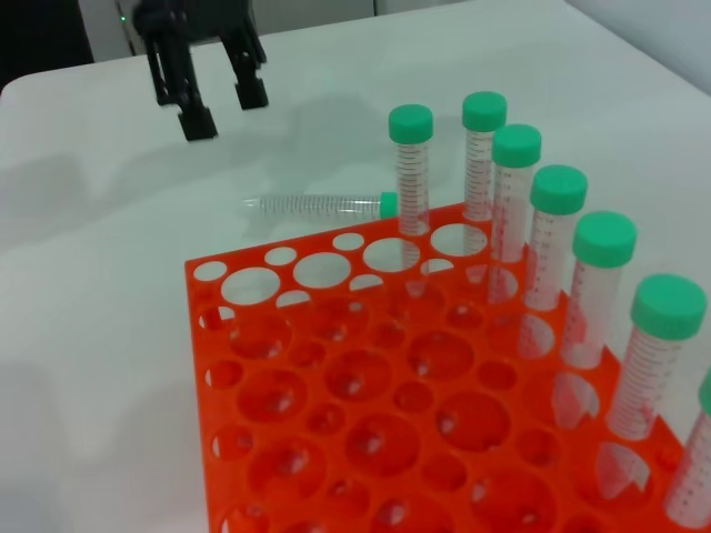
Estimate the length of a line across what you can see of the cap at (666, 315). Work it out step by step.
Physical size ≈ 2.3 cm
Edges: (660, 338), (678, 275)
Size in pixels = √((678 - 660)² + (338 - 275)²) = 66 px
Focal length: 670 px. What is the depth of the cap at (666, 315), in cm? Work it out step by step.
Depth = focal length × physical size / size in pixels = 670 × 2.3 / 66 = 23.3 cm
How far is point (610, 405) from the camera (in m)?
0.260
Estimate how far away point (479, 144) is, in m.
0.332
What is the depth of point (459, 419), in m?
0.277
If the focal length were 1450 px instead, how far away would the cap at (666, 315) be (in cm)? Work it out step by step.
Depth = focal length × physical size / size in pixels = 1450 × 2.3 / 66 = 50.5 cm
